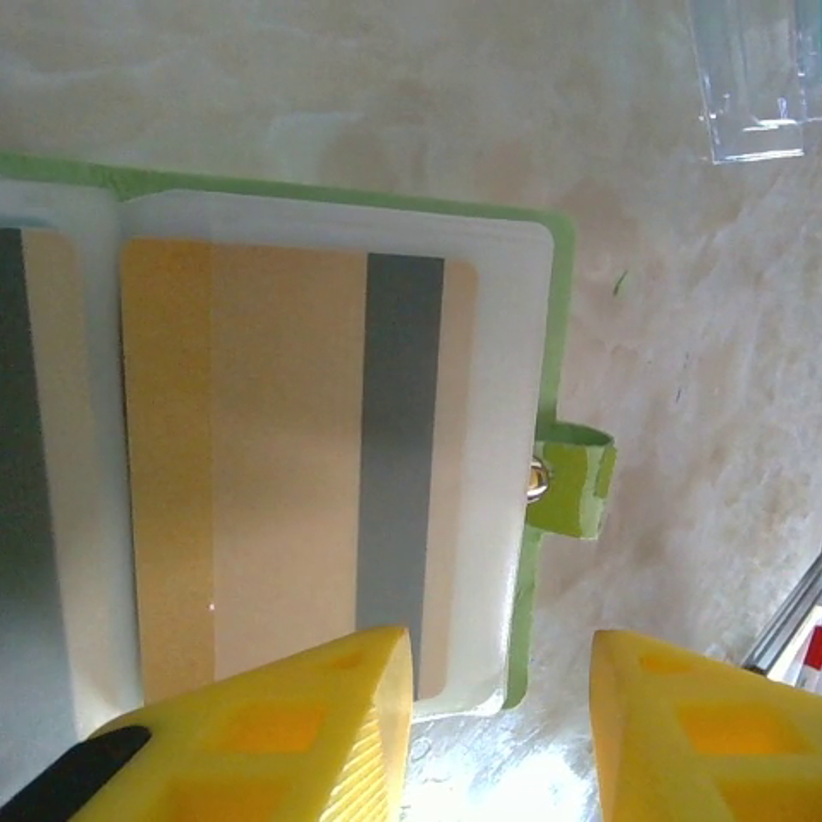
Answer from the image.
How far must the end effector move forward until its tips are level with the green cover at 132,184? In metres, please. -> 0.036 metres
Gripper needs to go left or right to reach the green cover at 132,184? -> Left
